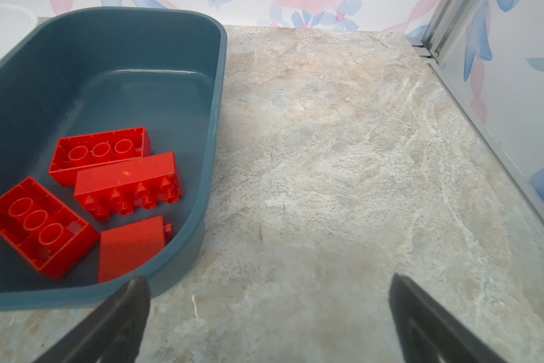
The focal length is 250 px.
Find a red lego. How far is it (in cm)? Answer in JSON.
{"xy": [40, 227], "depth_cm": 15.8}
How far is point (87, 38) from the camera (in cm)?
25.2
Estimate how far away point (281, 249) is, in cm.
18.4
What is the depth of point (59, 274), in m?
0.155
